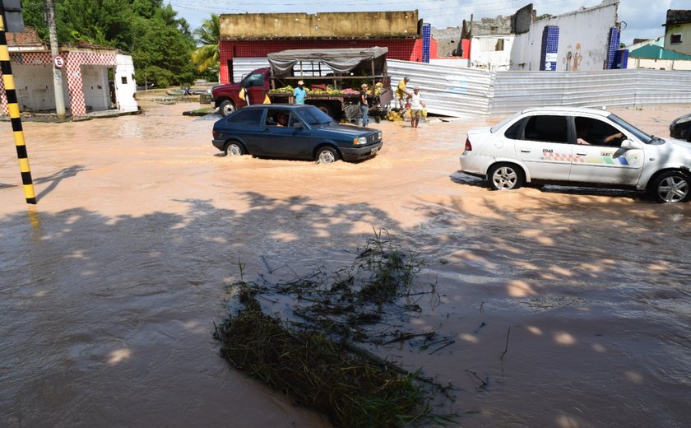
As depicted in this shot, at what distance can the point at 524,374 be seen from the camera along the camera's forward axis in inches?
157

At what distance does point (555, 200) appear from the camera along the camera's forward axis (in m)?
9.30

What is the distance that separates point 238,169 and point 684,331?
981 cm

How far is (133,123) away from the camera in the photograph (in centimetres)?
2458

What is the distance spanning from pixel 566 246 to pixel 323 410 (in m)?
4.49

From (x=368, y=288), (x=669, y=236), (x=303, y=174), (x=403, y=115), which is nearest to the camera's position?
(x=368, y=288)

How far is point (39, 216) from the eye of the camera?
28.7 ft

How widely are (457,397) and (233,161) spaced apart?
34.3 feet

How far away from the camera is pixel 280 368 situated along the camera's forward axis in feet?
12.9

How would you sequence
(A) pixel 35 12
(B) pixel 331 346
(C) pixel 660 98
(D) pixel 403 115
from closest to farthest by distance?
(B) pixel 331 346
(D) pixel 403 115
(C) pixel 660 98
(A) pixel 35 12

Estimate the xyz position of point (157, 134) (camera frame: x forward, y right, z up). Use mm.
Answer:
(20172, -6913, 2919)

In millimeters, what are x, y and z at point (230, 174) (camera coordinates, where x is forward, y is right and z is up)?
(12039, -2519, 858)

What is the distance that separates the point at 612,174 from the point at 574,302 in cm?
459

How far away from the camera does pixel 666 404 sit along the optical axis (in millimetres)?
3625

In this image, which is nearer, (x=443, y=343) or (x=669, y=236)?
(x=443, y=343)

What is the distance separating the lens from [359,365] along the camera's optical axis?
150 inches

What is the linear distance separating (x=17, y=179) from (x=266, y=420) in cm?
1121

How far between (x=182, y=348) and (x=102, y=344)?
0.68 m

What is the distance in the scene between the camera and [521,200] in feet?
30.4

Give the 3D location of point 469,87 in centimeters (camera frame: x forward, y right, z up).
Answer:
(2361, 533, 544)

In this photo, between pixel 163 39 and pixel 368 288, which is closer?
pixel 368 288

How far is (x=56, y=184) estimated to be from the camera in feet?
37.3

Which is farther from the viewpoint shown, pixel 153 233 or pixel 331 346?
pixel 153 233
